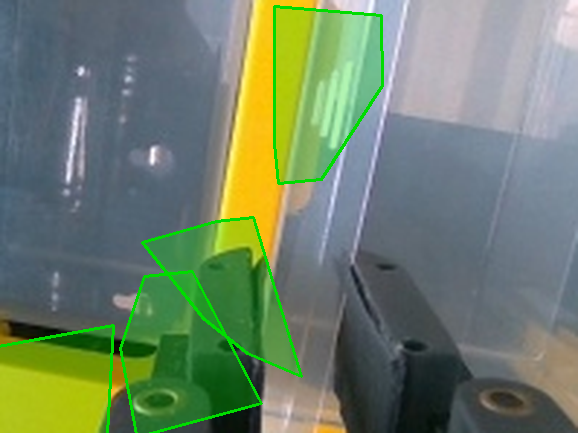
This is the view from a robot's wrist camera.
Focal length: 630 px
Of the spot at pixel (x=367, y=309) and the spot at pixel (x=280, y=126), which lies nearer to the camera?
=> spot at pixel (x=367, y=309)
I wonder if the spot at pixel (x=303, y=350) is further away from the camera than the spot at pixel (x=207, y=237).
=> no
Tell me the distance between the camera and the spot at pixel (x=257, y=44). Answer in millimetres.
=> 122
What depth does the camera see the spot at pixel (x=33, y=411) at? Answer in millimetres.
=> 123
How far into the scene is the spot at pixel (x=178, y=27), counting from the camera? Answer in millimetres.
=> 129
